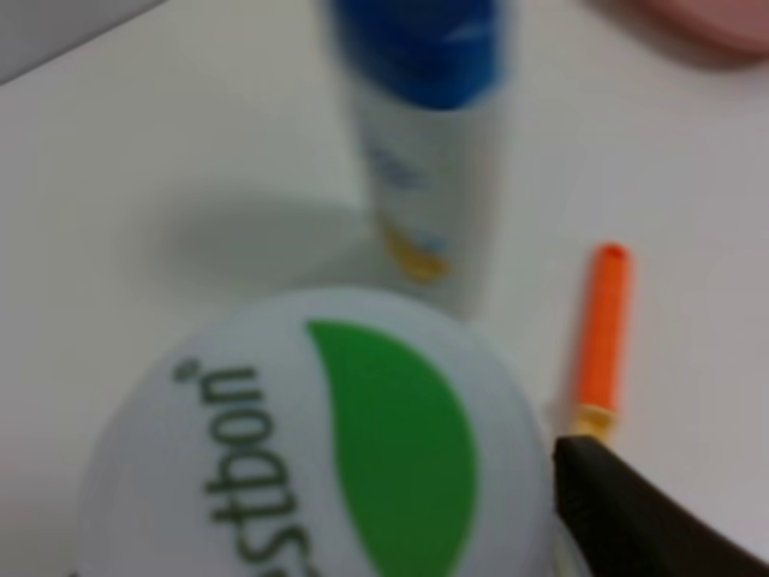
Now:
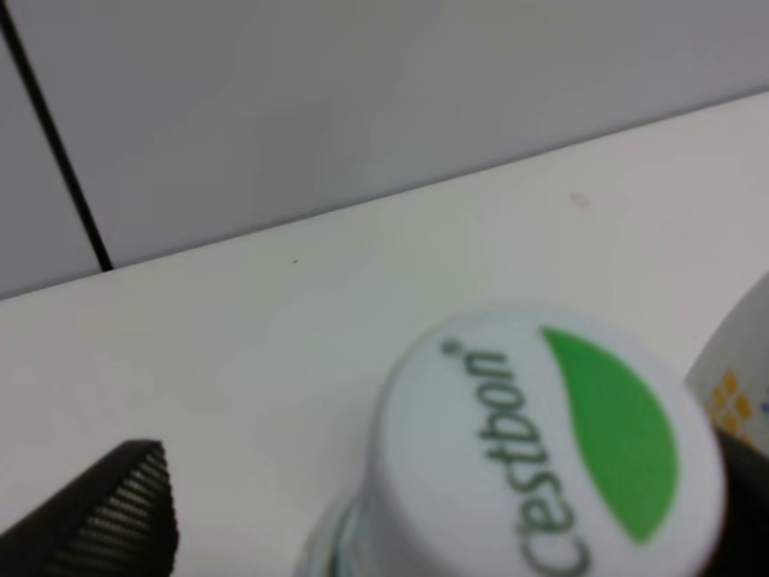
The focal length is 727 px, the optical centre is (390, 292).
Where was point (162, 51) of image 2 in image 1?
out of view
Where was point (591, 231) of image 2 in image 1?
out of view
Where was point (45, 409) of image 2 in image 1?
out of view
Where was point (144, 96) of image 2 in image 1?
out of view
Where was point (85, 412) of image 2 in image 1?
out of view
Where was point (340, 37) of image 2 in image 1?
out of view
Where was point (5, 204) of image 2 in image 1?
out of view
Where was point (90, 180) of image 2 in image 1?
out of view
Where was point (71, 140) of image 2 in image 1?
out of view
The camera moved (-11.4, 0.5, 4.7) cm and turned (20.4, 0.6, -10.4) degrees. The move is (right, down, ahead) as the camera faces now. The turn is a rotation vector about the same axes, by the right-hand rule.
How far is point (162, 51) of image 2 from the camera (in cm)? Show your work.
In image 1: out of view, so can't triangulate
Depth ≈ 34.3 cm
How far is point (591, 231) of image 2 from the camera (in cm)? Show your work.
In image 1: out of view, so can't triangulate
Depth ≈ 45.5 cm
